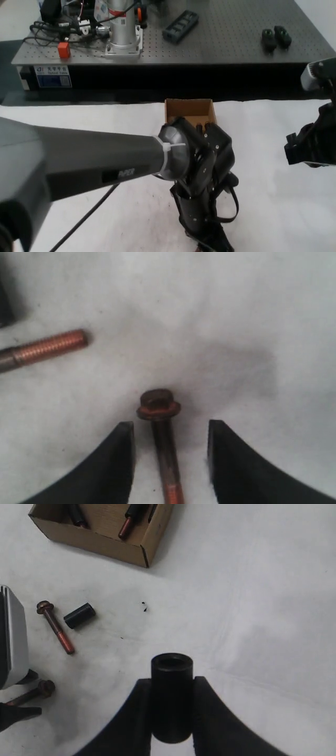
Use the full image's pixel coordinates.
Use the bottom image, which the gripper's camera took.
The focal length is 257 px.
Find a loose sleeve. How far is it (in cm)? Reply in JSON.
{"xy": [80, 615], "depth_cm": 31.2}
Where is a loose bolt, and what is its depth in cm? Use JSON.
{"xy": [54, 626], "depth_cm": 31.1}
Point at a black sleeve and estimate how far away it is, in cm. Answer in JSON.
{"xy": [172, 713], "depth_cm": 10.2}
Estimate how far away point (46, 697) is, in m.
0.294
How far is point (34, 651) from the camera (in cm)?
31.3
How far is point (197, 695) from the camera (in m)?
0.094
